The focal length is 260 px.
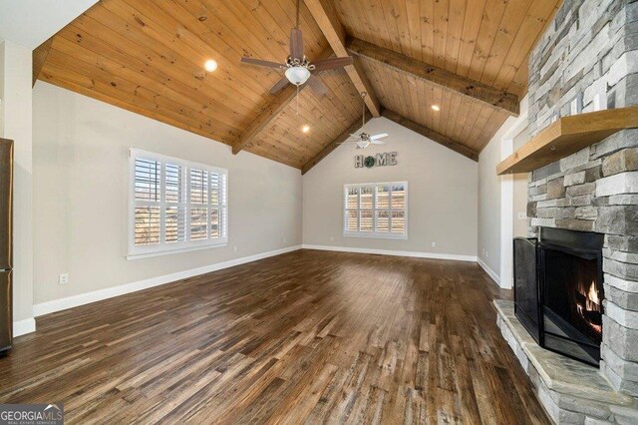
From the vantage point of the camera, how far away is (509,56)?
2.82 metres

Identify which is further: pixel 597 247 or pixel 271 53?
pixel 271 53

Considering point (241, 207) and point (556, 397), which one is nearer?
point (556, 397)

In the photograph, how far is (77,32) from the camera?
2824 millimetres

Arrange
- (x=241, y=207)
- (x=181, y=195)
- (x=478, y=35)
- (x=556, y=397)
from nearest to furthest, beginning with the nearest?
(x=556, y=397) → (x=478, y=35) → (x=181, y=195) → (x=241, y=207)

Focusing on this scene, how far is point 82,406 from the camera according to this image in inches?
64.1

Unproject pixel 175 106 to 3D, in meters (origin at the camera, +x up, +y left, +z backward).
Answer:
(1.78, 2.40, -4.29)

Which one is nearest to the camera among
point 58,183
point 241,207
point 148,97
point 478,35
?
point 478,35

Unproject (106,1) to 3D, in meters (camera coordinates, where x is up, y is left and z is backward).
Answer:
(2.19, 2.22, -2.66)

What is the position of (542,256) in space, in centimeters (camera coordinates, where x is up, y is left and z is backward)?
(-33, -164, -187)

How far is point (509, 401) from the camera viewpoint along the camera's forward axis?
1684mm

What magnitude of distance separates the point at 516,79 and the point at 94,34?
5001 millimetres

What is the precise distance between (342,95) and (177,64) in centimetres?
356

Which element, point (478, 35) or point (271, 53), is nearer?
point (478, 35)

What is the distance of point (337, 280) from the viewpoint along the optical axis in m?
4.73

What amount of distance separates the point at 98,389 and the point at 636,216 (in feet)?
11.3

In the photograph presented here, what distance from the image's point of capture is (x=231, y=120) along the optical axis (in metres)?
5.21

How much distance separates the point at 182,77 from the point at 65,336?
11.7 feet

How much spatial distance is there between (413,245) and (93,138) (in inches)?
282

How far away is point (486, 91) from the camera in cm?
353

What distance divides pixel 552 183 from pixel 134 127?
17.5ft

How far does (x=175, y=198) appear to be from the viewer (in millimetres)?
4652

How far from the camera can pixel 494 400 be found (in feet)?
5.55
